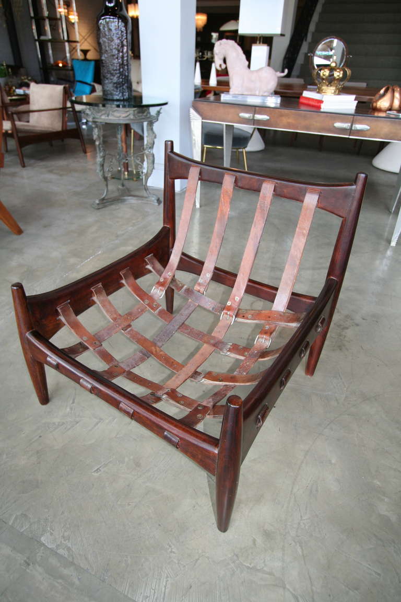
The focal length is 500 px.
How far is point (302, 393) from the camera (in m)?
1.825
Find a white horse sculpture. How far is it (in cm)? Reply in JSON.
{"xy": [242, 71], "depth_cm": 294.8}
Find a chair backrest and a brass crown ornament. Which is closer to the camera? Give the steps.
Chair backrest: at (282, 189), depth ≈ 168.9 cm
Brass crown ornament: at (330, 78), depth ≈ 276.7 cm
Compare the depths: 168.9 < 276.7
Closer to the camera: chair backrest
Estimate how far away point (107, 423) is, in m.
1.705
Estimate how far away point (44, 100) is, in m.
4.104
